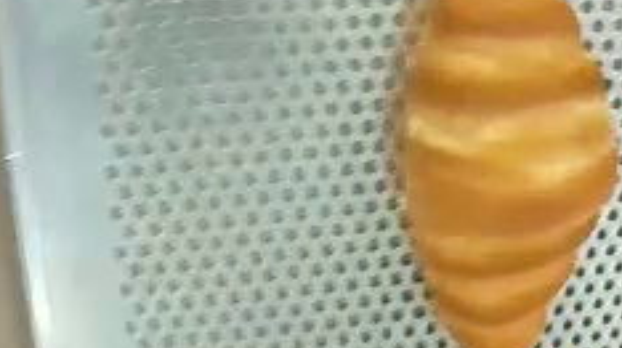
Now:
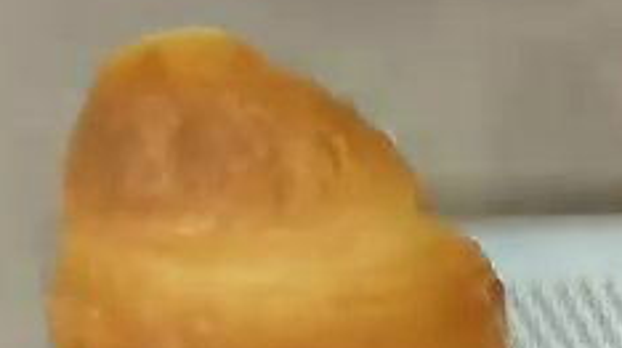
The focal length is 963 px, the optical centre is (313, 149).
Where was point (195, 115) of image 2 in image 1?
moved
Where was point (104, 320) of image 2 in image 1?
moved
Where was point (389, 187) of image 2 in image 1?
moved
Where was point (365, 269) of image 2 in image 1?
moved
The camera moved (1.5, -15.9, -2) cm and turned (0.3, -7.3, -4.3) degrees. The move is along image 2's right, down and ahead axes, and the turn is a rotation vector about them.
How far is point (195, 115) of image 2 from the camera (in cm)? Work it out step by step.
Match in image 1: it moved, so can't triangulate
Depth ≈ 8.3 cm
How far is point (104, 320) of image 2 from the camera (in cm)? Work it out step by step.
Match in image 1: it moved, so can't triangulate
Depth ≈ 8.1 cm
